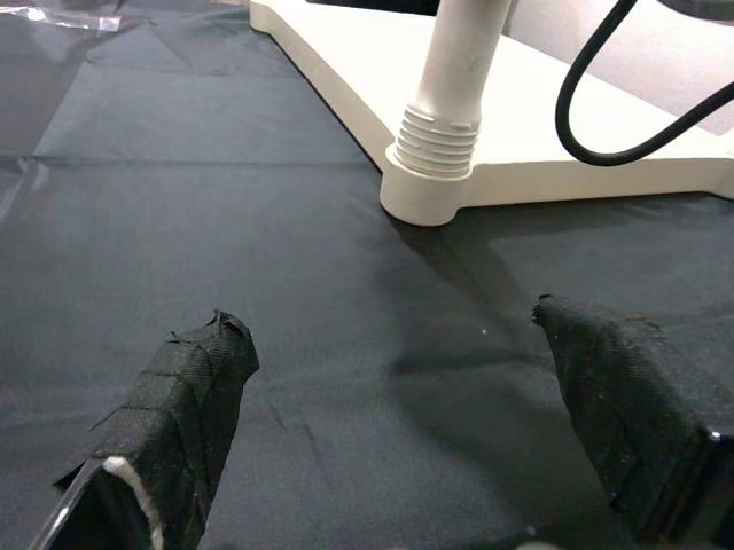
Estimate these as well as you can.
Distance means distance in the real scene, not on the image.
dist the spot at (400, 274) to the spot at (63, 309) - 15.6 cm
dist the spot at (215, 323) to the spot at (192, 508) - 3.3 cm
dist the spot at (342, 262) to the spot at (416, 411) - 9.6 cm
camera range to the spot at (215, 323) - 9.3 cm
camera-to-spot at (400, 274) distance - 25.0 cm
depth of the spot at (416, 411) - 18.4 cm
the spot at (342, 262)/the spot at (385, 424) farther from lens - the spot at (342, 262)
